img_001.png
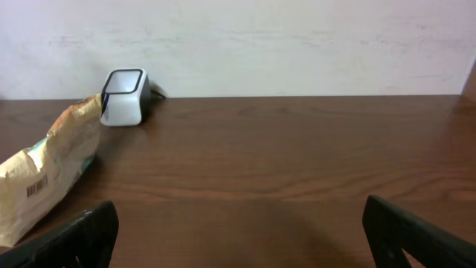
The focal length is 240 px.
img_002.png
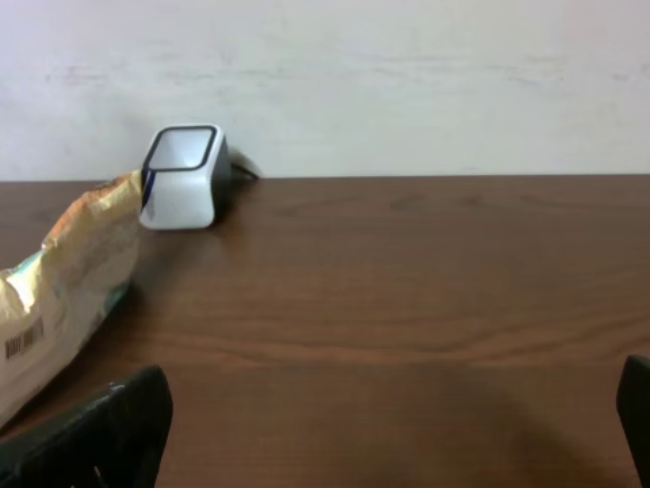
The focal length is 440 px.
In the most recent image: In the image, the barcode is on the left.
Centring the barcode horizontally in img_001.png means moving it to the right.
